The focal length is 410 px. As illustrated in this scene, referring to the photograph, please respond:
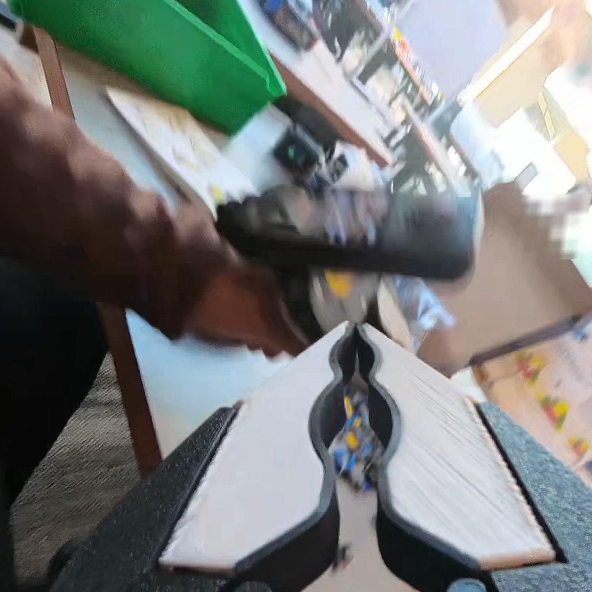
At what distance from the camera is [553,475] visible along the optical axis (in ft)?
0.22

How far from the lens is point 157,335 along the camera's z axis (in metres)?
0.35

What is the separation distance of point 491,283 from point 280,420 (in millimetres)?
717

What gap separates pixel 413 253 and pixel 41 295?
404 mm

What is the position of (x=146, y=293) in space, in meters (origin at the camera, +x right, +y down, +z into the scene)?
(-0.082, 0.002, 0.256)

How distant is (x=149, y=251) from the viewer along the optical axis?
24.8 cm

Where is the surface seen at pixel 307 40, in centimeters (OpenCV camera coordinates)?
(3.9, -51.8, 98.4)

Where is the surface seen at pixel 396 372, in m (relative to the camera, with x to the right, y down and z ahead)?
(0.027, 0.021, 0.104)

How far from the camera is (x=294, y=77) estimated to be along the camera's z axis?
0.86 meters

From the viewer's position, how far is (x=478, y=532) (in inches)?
2.29

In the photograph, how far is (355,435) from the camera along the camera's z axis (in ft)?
1.43

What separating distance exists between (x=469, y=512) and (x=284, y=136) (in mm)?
733

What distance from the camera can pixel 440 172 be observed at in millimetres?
2943

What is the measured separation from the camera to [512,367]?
0.66 metres

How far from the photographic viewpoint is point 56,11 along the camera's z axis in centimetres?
49.1
